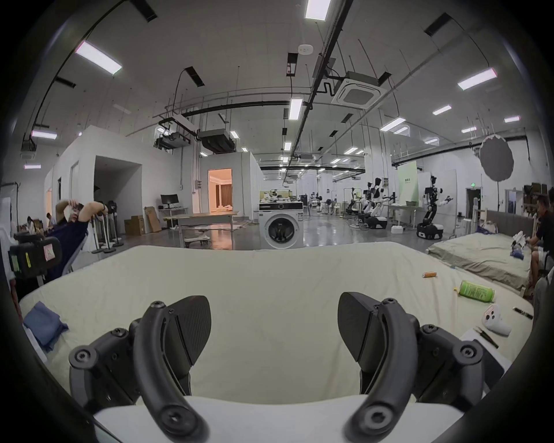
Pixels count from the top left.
- depth reading for the spot at (329,181): 773cm.
- depth reading for the spot at (307,281): 58cm.
- depth reading for the spot at (205,86): 419cm.
- depth reading for the spot at (193,109): 519cm.
- depth reading for the spot at (290,146): 739cm.
- depth reading for the spot at (207,95): 454cm.
